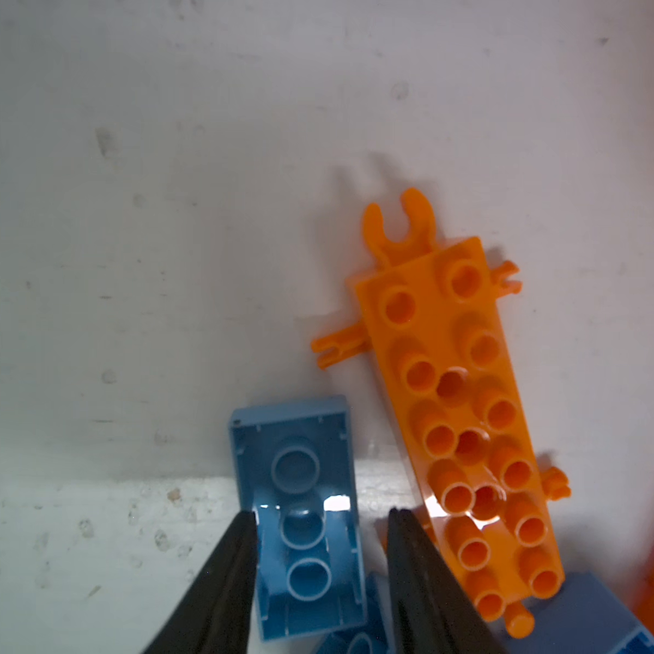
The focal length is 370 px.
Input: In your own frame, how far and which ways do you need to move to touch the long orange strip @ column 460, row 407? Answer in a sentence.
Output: To touch the long orange strip @ column 460, row 407, the robot must shift its gripper 3.5 cm to the right, 2.7 cm up and 1.3 cm forward.
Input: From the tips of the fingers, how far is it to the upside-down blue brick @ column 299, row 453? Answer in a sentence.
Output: The gap from the gripper tips to the upside-down blue brick @ column 299, row 453 is around 2.0 cm.
